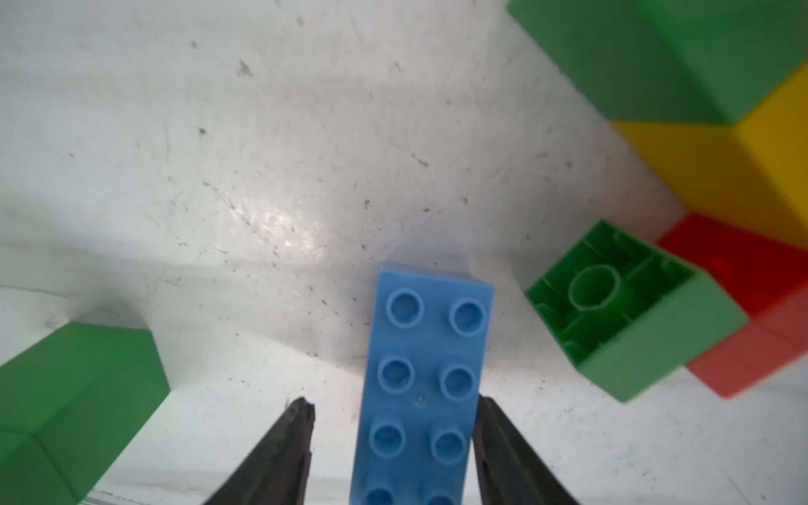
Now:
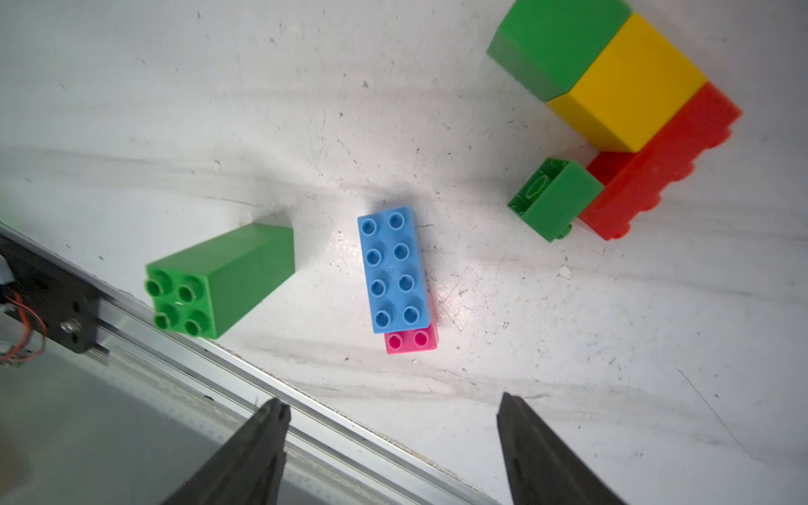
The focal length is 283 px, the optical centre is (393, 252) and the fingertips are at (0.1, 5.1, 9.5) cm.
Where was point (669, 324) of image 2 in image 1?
[729, 432]
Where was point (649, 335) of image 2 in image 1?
[700, 443]
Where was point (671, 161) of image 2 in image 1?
out of view
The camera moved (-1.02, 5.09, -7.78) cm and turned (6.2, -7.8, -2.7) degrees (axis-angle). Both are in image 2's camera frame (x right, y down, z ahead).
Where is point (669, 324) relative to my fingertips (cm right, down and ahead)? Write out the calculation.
In image 1: (729, 432)
Lens distortion: small
Without the rotation = (729, 432) rotated by (-6.2, 7.8, 2.7) degrees = (870, 548)
Parallax in y = 548 - 324 = 224 px
Pixels from centre = 548 - 252 = 296 px
Depth = (focal length * move down - pixels from centre * move ahead) / parallax = (283 * 5.09 - 296 * (-7.78)) / 224 = (1440.47 - (-2302.88)) / 224 = 3743.35 / 224 = 16.7 cm
Right of the camera ~ 16.4 cm
Down from the camera ~ 3.9 cm
Offset = (right, down, depth) - fingertips = (16.4, 3.9, 16.7) - (0.1, 5.1, 9.5) = (16.3, -1.2, 7.2) cm
Between the fingers? no
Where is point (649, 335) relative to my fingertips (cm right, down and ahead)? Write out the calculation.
In image 1: (700, 443)
Lens distortion: small
Without the rotation = (700, 443) rotated by (-6.2, 7.8, 2.7) degrees = (826, 557)
Parallax in y = 557 - 335 = 222 px
Pixels from centre = 557 - 252 = 305 px
Depth = (focal length * move down - pixels from centre * move ahead) / parallax = (283 * 5.09 - 305 * (-7.78)) / 222 = (1440.47 - (-2372.9)) / 222 = 3813.37 / 222 = 17.2 cm
Right of the camera ~ 15.6 cm
Down from the camera ~ 4.7 cm
Offset = (right, down, depth) - fingertips = (15.6, 4.7, 17.2) - (0.1, 5.1, 9.5) = (15.5, -0.4, 7.7) cm
Between the fingers? no
